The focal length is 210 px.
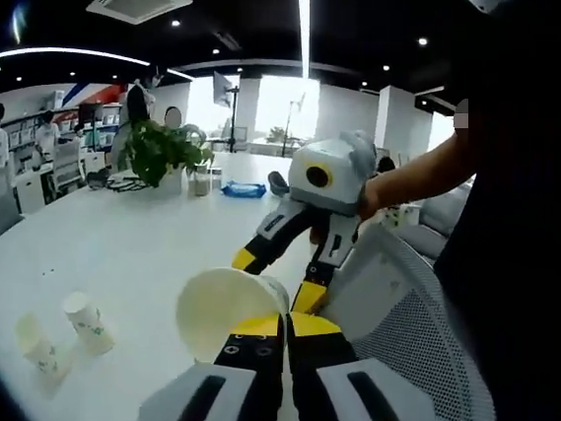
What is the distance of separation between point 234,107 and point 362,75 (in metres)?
3.566

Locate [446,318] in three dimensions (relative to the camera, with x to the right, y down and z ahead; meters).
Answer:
(0.176, 0.114, 0.145)

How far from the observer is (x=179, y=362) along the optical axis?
20.3 cm

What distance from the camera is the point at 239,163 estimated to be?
4.982ft

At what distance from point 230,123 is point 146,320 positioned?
89.64 inches

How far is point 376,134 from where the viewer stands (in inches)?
183.69

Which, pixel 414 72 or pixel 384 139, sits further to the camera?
pixel 384 139

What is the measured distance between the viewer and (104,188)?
771 millimetres

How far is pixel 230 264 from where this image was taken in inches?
16.89

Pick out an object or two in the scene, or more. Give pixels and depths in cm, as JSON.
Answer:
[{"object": "blue packet", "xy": [245, 188], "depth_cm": 83.4}, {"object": "white table", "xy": [139, 245], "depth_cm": 43.4}, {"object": "potted plant", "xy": [159, 151], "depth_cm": 62.0}, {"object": "white paper cup", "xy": [220, 312], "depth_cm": 11.0}]

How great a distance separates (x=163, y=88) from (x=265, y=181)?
650.9 cm

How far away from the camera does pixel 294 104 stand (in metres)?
2.846

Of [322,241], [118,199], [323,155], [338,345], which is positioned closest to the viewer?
[338,345]

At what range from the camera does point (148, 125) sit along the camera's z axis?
67.0 centimetres

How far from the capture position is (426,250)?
4.362 feet

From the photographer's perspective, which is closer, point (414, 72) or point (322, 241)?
point (322, 241)

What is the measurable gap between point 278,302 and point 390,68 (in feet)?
16.595

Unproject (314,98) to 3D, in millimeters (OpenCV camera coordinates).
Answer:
(903, -3057, 5029)
